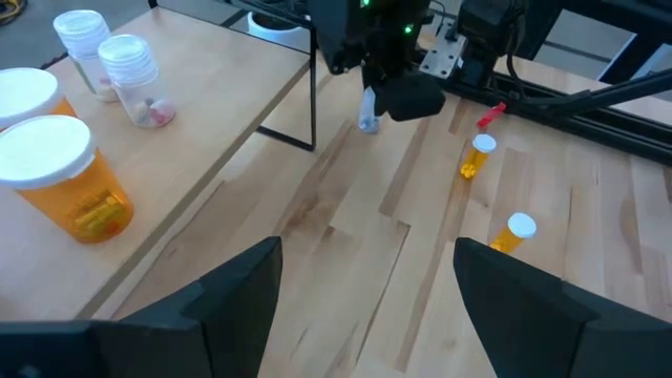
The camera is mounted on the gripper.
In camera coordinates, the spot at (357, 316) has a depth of 13.2 in.
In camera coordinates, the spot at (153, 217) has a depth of 8.7 in.
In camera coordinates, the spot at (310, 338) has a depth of 12.6 in.
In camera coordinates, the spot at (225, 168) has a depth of 17.0 in.
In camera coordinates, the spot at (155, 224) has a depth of 8.6 in.
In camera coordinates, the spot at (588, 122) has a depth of 20.2 in.
